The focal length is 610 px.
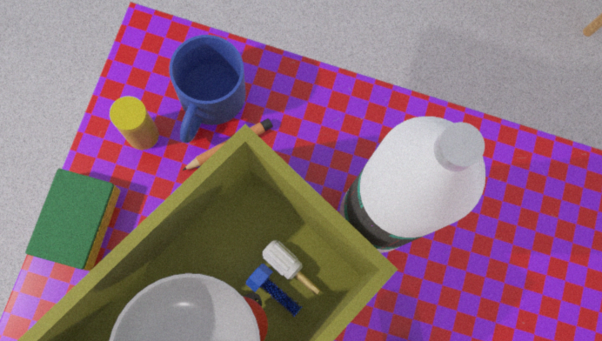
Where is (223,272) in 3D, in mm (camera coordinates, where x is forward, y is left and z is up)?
(675, 85, -112)

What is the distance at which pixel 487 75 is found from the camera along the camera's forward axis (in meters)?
1.60

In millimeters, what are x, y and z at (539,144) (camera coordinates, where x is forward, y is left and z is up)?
(732, -289, 31)

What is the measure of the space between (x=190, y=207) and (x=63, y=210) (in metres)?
0.14

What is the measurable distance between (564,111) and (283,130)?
1.14m

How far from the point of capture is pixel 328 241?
0.67 meters

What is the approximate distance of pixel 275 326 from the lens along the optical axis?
0.67 metres

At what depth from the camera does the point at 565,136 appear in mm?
1579

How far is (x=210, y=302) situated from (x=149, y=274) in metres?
0.13

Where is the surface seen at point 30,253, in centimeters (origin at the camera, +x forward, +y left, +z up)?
(63.6, 27.5, -8.5)

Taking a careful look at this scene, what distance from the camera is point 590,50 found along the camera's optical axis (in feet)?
5.37

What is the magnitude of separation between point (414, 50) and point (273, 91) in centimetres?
96.5

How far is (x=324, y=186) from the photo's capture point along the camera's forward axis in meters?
0.71

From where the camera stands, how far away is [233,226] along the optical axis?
68.7 cm

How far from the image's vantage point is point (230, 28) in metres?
1.59

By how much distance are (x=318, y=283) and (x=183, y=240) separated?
6.13 inches

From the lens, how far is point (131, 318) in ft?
1.78
